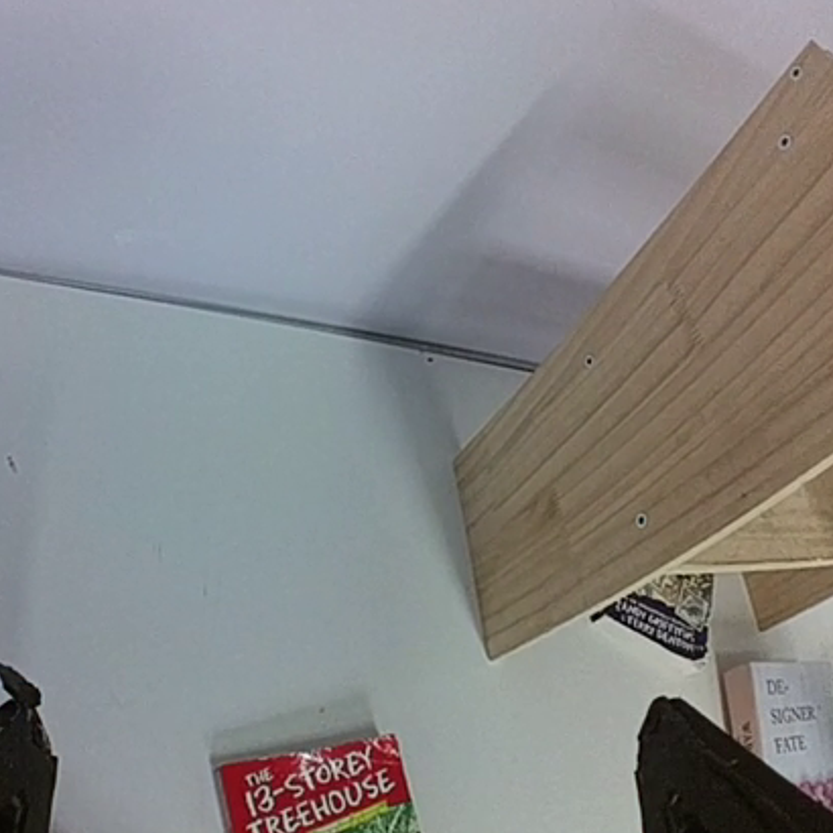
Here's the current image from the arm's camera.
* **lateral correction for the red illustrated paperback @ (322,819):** Left.
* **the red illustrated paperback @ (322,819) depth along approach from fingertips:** 18.7 cm.
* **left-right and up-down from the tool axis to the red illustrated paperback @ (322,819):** 2.0 cm to the left, 35.4 cm down.
